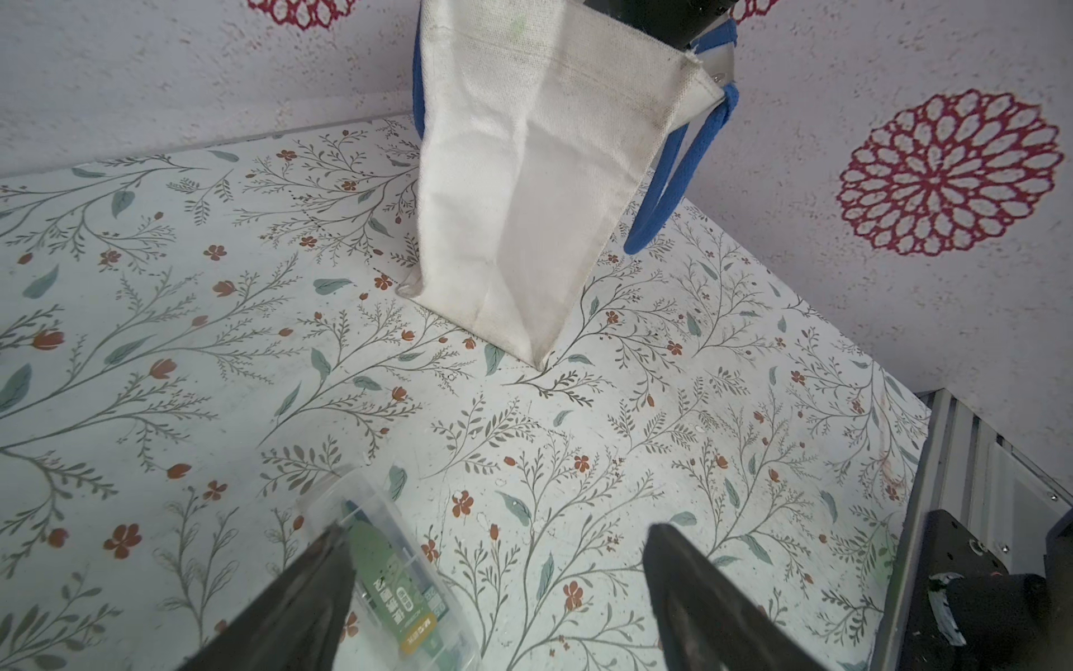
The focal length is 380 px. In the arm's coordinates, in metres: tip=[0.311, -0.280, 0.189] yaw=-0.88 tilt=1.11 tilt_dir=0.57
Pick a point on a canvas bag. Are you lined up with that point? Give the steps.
Canvas bag: pixel (556, 96)
Where the gripper would land, going straight down: (442, 590)
Gap right in the image ≈ 0.020 m
Gap up in the image ≈ 0.196 m
Image right, in the arm's axes = (cos(yaw), sin(yaw)) = (cos(-0.88), sin(-0.88)) = (0.637, -0.771)
Image up, in the arm's axes = (-sin(yaw), cos(yaw)) = (0.771, 0.637)
Move = gap right * image right + gap up * image up = 0.020 * (0.637, -0.771) + 0.196 * (0.771, 0.637) = (0.164, 0.109) m
Target = tip + move = (0.311, -0.280) + (0.164, 0.109) = (0.475, -0.171) m
Distance to move = sqrt(0.164^2 + 0.109^2) = 0.197 m
Lined up (within 0.02 m)? 0.197 >= 0.02, so no
